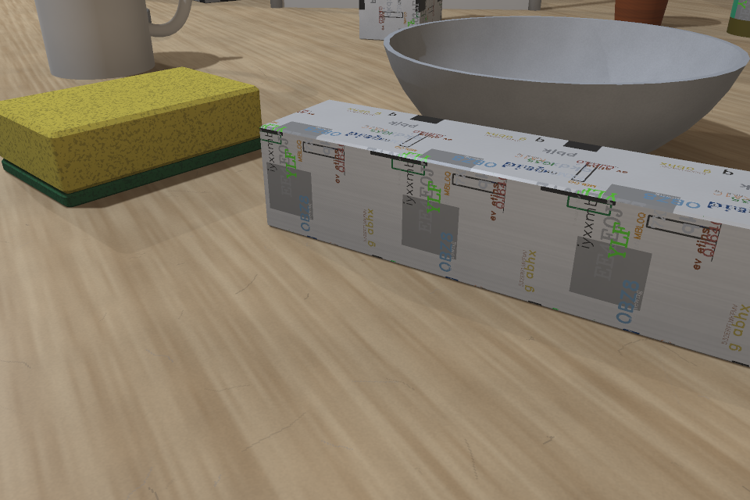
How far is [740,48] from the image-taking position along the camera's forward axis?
0.32 metres

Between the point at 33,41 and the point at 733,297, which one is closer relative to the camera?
the point at 733,297

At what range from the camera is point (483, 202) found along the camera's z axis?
21.3cm

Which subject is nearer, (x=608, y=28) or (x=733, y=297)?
(x=733, y=297)

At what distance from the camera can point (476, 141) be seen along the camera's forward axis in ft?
0.77

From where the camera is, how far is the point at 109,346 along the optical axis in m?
0.20

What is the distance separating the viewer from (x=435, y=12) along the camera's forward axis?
26.33 inches

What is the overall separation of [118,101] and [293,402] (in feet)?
0.67

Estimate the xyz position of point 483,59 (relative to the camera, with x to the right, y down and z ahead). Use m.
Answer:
(0.066, -0.115, 0.405)

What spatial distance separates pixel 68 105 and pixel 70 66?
0.691 feet

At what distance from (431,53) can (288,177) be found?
0.17 metres

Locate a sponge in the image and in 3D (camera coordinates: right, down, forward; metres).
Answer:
(126,132), at (-0.110, -0.052, 0.295)

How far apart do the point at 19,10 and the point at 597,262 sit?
0.84m

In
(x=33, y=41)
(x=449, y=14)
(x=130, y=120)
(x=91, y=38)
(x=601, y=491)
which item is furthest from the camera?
(x=449, y=14)

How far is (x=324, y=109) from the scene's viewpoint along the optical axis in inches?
10.65

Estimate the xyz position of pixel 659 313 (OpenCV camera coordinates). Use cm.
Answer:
(8.4, 1.9, 19.6)

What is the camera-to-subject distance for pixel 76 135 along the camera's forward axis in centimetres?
27.9

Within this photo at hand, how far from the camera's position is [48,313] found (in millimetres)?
214
